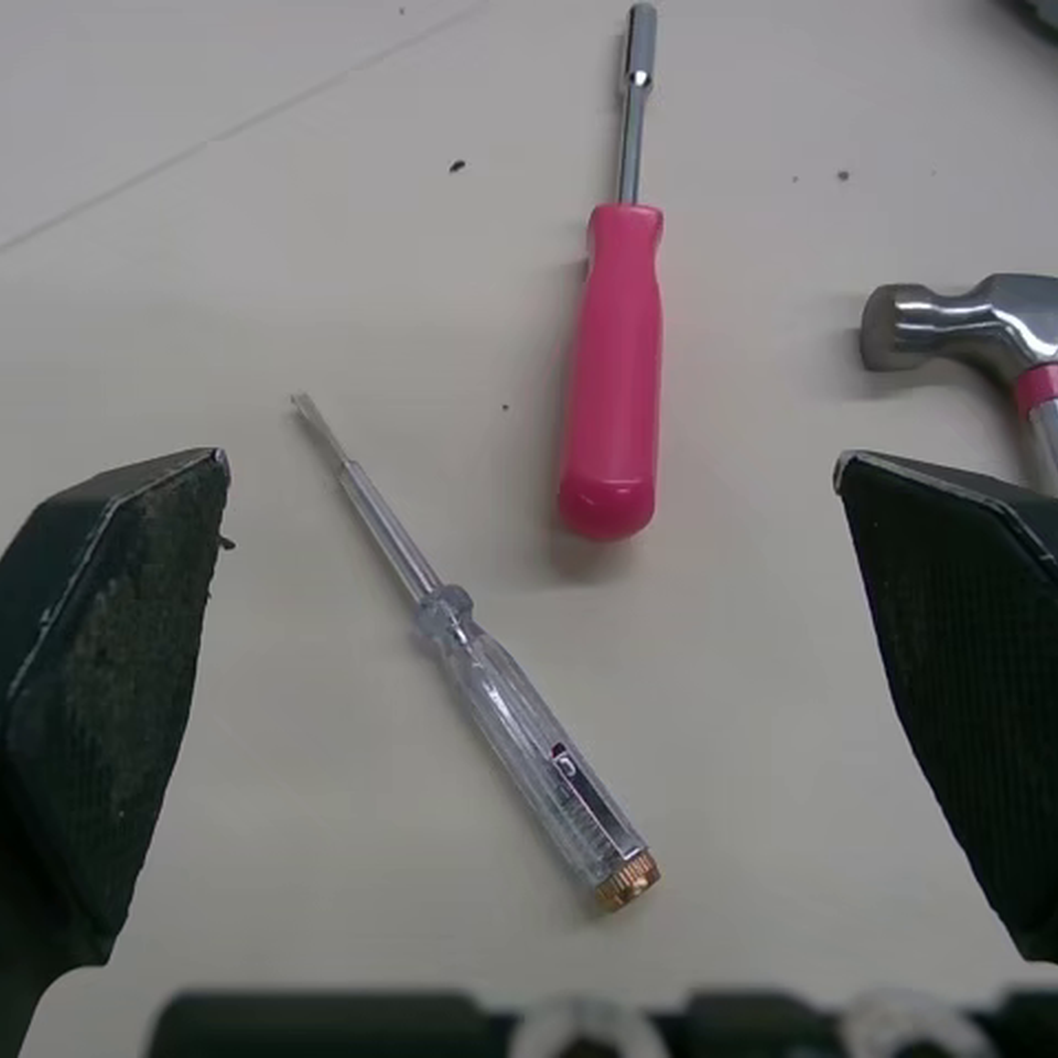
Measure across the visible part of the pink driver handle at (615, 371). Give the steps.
True span: about 2.1 cm
Endpoints: (569, 368), (659, 375)
Apparent span = sqrt((659 - 569)^2 + (375 - 368)^2) = 90 px
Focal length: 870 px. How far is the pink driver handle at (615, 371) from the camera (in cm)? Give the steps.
Distance from the camera = focal length * true span / apparent span = 870 * 2.1 / 90 = 20.3 cm
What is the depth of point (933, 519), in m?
0.079
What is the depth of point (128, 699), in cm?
7.0
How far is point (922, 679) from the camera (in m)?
0.081
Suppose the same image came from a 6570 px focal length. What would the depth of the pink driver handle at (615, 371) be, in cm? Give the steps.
Distance from the camera = focal length * true span / apparent span = 6570 * 2.1 / 90 = 153.3 cm
